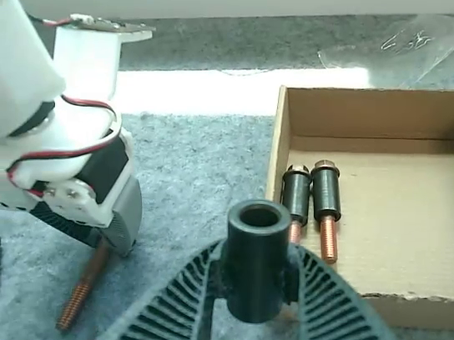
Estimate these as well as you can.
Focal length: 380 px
From the image, the width of the black sleeve is estimated at 1.9 centimeters.
Based on the photo, the length of the black sleeve is estimated at 3.7 centimeters.
